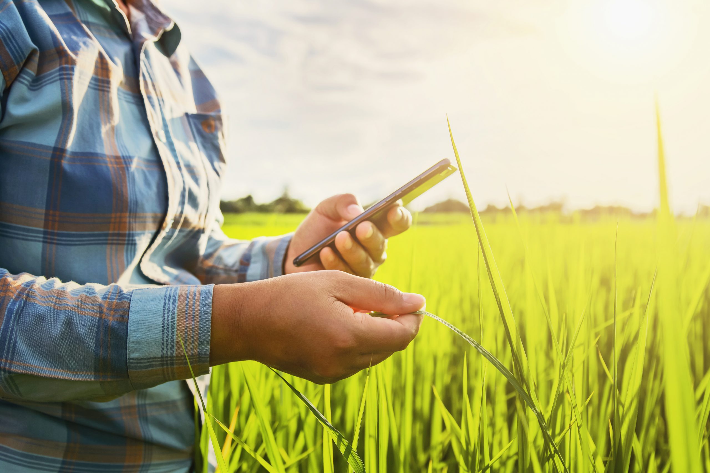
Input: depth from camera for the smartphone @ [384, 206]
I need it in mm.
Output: 408
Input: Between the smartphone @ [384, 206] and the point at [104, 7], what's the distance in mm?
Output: 289
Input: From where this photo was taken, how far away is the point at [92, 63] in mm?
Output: 375
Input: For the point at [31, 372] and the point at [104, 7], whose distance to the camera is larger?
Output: point at [104, 7]
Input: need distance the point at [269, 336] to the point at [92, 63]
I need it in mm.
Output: 256
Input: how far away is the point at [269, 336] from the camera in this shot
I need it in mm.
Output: 281
